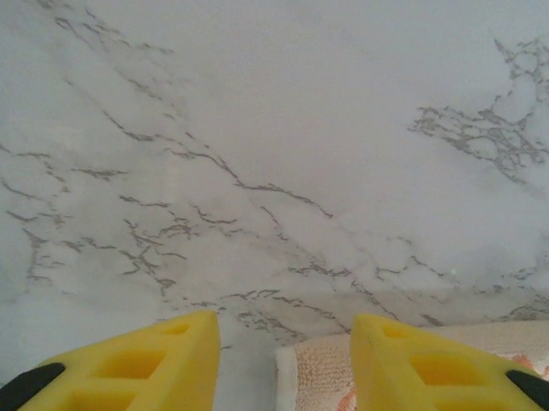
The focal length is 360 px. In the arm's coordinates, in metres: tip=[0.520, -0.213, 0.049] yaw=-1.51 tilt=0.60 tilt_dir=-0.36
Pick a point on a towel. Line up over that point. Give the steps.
Towel: pixel (315, 394)
Where the gripper would land: (261, 305)
Error right in the picture: about 0.017 m
Error up in the picture: about -0.030 m
Picture right, in the arm's axes = (cos(yaw), sin(yaw)) = (cos(-1.51), sin(-1.51)) = (0.061, -0.998)
Picture up, in the arm's axes = (-sin(yaw), cos(yaw)) = (0.998, 0.061)
Move = error right * picture right + error up * picture up = 0.017 * (0.061, -0.998) + (-0.030) * (0.998, 0.061) = (-0.029, -0.019) m
New position = tip + move = (0.520, -0.213) + (-0.029, -0.019) = (0.491, -0.232) m
Length of the move = sqrt((-0.029)^2 + (-0.019)^2) = 0.035 m
Lined up before the move (within 0.02 m)? 0.035 >= 0.02, so no
